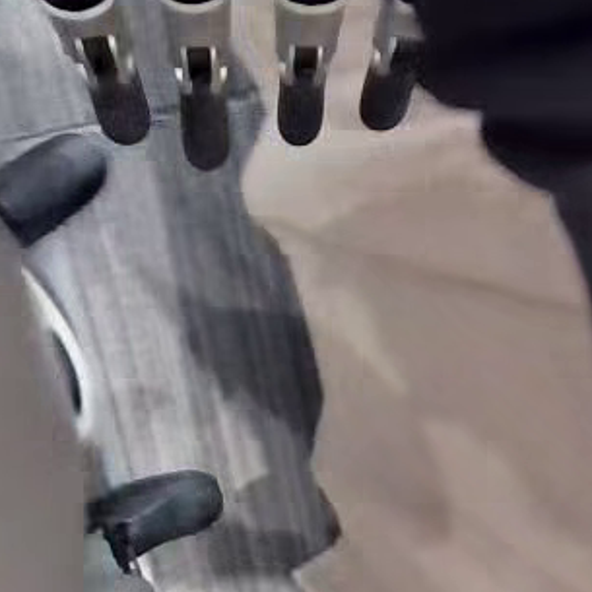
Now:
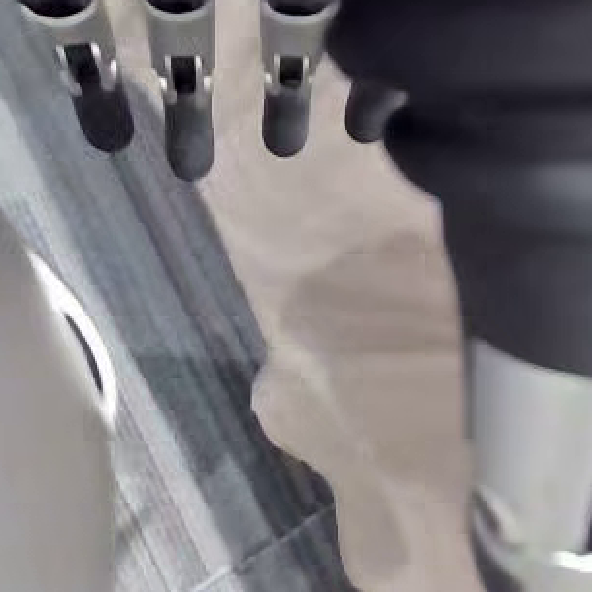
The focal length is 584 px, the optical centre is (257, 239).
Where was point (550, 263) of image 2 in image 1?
on the gripper
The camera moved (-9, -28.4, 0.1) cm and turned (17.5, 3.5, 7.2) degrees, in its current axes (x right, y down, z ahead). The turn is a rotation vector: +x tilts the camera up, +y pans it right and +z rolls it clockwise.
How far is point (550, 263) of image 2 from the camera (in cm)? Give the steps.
Match in image 1: it moves with the camera, so can't triangulate
Depth by eye ≈ 6.3 cm
